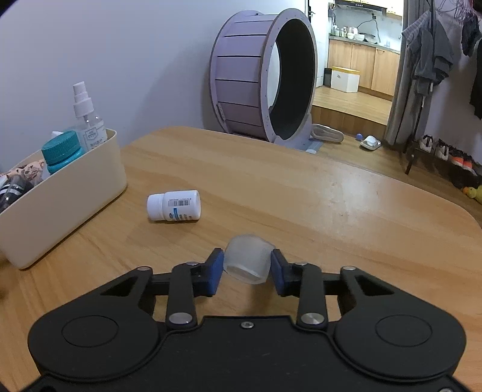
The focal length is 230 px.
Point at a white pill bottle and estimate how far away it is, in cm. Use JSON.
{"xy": [179, 206], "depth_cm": 19.4}
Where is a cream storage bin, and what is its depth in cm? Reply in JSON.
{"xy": [345, 79], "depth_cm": 240.3}
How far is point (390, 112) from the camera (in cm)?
141.6
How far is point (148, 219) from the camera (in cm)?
21.0
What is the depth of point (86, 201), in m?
0.19
